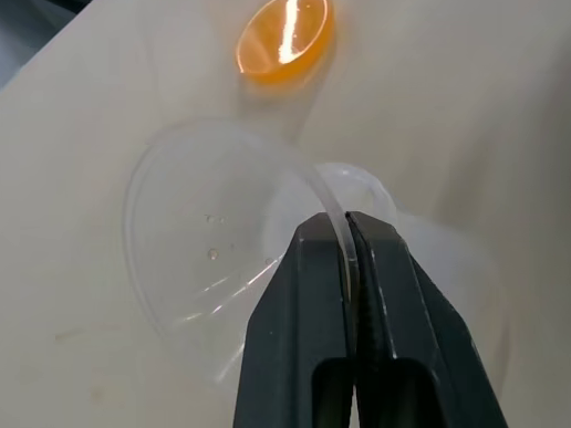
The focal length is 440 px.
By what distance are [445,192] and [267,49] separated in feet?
0.60

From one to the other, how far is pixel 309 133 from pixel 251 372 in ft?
0.74

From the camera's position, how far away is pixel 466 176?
0.663 feet

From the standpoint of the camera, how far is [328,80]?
28.3cm

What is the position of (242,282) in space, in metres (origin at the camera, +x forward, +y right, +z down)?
(0.140, -0.013, 0.022)

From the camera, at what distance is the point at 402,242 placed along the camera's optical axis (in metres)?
0.08

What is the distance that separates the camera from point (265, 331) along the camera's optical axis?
6.5 cm

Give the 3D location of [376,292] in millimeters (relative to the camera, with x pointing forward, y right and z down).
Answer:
(67, 14, 12)

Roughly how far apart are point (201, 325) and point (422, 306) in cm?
9.1

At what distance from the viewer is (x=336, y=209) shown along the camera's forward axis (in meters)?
0.09

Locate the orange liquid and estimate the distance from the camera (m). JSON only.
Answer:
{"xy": [282, 34], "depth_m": 0.316}

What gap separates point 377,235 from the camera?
0.257 feet

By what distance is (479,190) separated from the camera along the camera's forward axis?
196 mm

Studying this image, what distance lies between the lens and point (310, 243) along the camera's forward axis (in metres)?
0.08

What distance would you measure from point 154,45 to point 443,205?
361 millimetres

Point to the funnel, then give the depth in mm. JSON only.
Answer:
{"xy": [209, 230], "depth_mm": 142}
